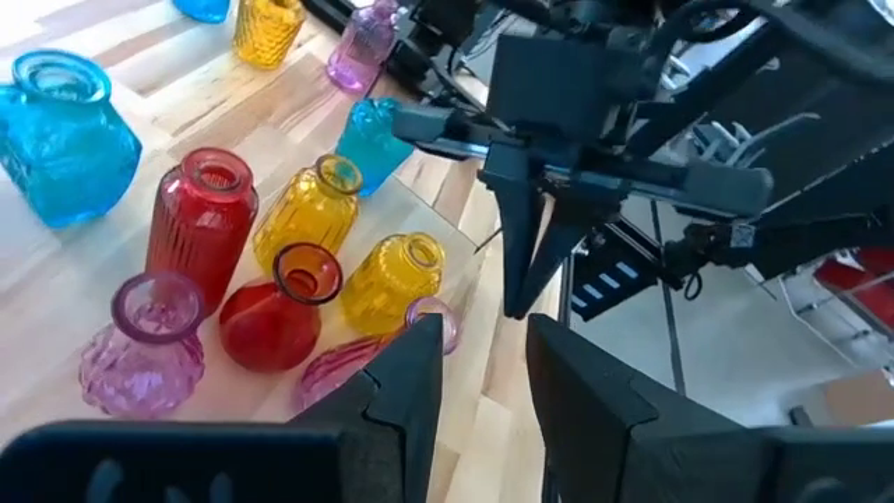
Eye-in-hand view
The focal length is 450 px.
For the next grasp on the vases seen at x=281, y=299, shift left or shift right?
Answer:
left
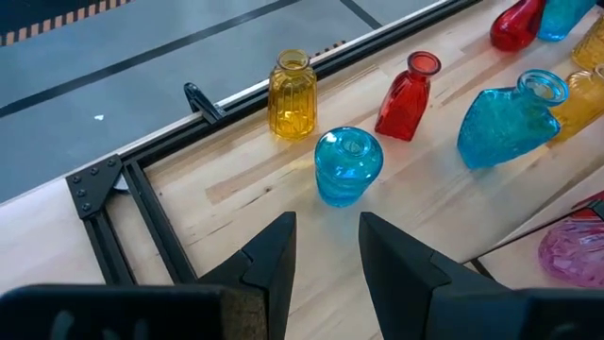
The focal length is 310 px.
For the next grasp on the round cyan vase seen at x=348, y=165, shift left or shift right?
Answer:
right
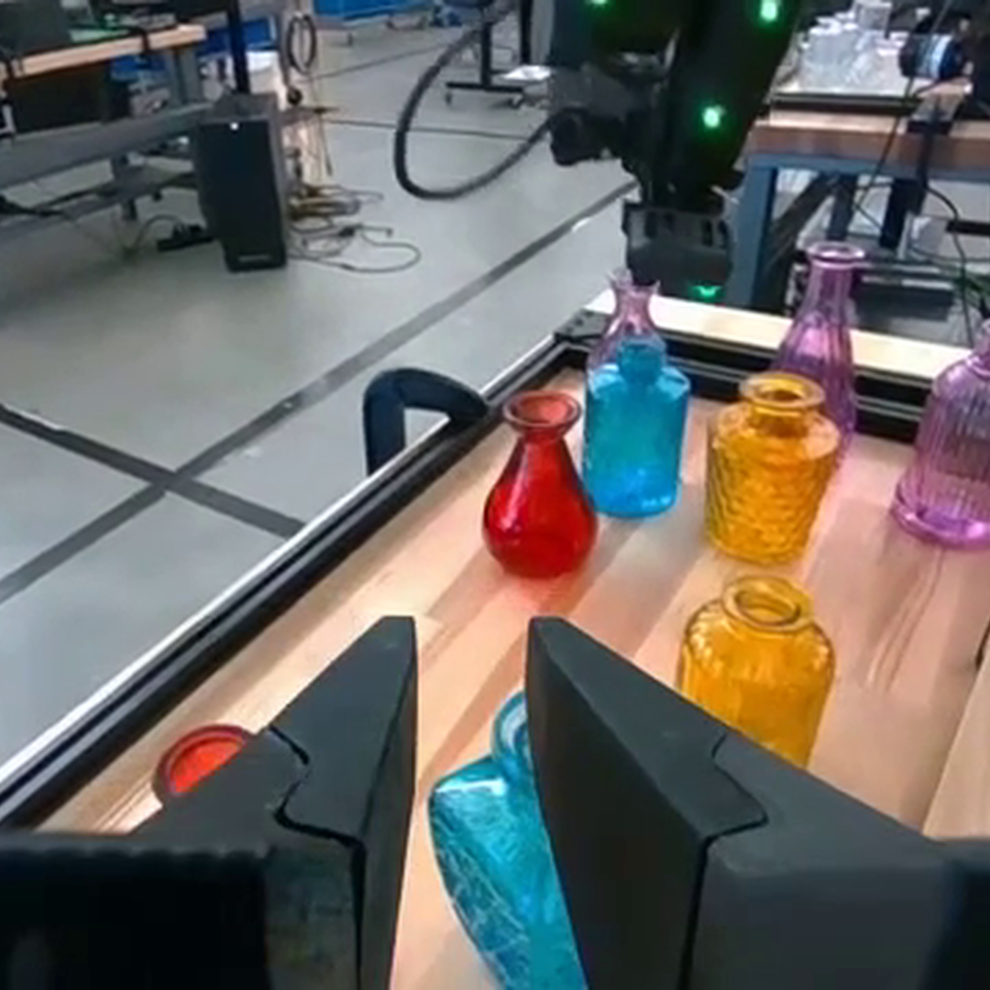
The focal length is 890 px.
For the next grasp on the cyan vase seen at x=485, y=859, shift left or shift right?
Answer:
right
